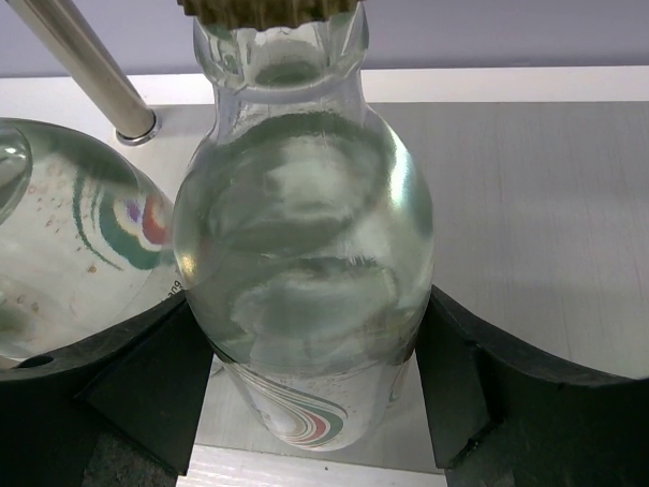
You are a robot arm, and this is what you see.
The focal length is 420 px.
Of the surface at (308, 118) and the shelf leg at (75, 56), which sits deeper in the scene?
That would be the shelf leg at (75, 56).
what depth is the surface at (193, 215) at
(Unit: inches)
3.6 inches from the camera.
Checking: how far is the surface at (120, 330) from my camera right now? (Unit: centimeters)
Roughly 9.6 centimeters.
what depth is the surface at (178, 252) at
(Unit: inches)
I'd estimate 3.9 inches.
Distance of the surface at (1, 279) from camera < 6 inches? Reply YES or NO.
YES
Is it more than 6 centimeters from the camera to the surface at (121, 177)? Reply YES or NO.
YES
